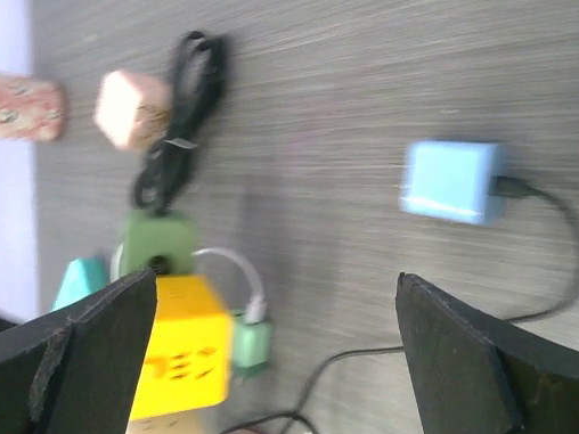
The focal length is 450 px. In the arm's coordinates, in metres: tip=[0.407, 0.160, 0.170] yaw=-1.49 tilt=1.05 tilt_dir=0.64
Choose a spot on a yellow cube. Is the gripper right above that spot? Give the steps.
Yellow cube: pixel (184, 376)
Spot straight below the gripper: (455, 249)
Gap right in the picture ≈ -0.092 m
Gap up in the picture ≈ -0.065 m
Picture right, in the arm's axes = (cos(yaw), sin(yaw)) = (cos(-1.49), sin(-1.49)) = (0.081, -0.997)
Picture up, in the arm's axes = (-sin(yaw), cos(yaw)) = (0.997, 0.081)
Move = gap right * picture right + gap up * picture up = -0.092 * (0.081, -0.997) + (-0.065) * (0.997, 0.081) = (-0.072, 0.086) m
Goal = tip + move = (0.407, 0.160) + (-0.072, 0.086) = (0.335, 0.246) m
Length of the move = sqrt((-0.072)^2 + 0.086^2) = 0.112 m
Lined up (within 0.02 m)? 0.112 >= 0.02, so no
